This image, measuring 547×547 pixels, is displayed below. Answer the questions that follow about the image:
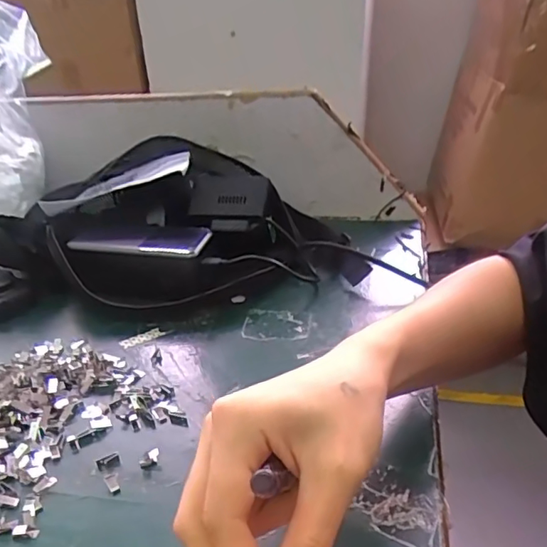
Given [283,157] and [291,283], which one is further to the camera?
[283,157]

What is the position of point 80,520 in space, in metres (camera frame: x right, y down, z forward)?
(-0.111, 0.142, 0.287)

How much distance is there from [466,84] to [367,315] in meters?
1.332

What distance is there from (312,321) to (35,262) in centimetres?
27.1

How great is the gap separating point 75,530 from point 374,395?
0.188 meters

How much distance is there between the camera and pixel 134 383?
1.296ft

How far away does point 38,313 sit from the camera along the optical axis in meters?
0.495

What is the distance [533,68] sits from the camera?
3.993ft

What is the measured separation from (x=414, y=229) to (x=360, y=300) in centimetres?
16.1

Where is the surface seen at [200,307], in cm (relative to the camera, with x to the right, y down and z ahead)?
(-6.5, 3.3, 47.9)

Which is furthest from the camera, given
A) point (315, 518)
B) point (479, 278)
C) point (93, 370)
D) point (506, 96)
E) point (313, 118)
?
point (506, 96)

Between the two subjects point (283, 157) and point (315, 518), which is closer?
point (315, 518)

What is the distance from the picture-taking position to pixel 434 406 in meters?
0.355

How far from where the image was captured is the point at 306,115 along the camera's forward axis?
23.65 inches

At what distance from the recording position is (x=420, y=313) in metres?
0.302

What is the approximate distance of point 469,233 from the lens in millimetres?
1382

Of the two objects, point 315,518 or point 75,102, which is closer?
point 315,518

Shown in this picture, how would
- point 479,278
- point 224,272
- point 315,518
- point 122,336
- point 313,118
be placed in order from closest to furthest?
point 315,518 < point 479,278 < point 122,336 < point 224,272 < point 313,118

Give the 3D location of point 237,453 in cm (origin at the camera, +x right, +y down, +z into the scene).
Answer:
(-1.4, 7.0, 19.8)

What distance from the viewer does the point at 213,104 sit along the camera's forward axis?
625 millimetres

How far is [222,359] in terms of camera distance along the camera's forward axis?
0.419 metres

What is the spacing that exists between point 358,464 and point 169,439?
17.2 cm

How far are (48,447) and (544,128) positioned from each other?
4.065 ft
